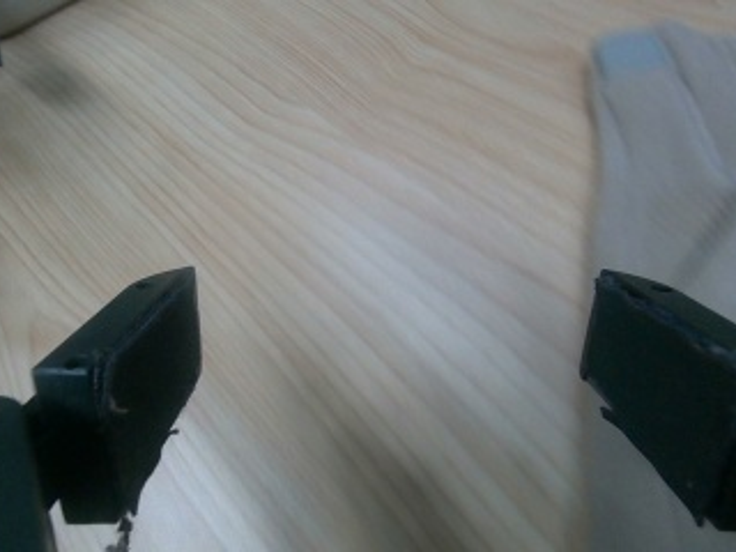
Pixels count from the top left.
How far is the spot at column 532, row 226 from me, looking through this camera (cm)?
16.8

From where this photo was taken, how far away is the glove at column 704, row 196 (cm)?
16.7

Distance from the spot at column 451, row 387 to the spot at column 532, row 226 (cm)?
6.2

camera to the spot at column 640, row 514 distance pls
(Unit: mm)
123

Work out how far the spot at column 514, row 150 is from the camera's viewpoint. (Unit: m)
0.186

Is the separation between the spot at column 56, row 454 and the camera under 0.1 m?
yes

